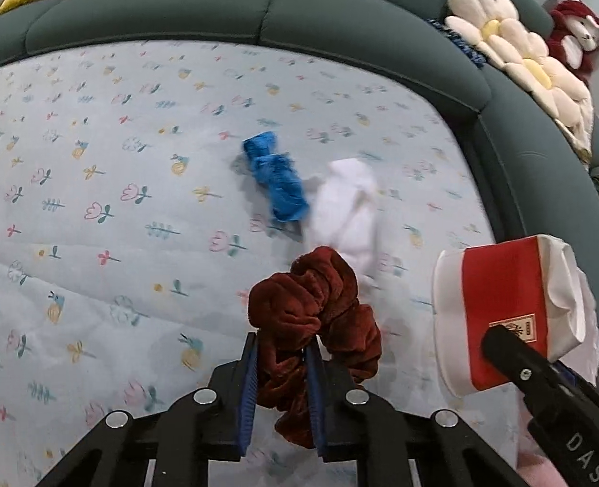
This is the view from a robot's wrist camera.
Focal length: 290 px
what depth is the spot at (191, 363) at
Roughly 14.7 cm
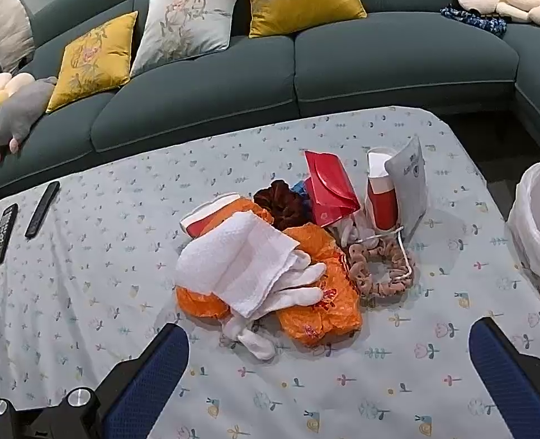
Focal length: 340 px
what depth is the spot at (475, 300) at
Roughly 29.1 cm
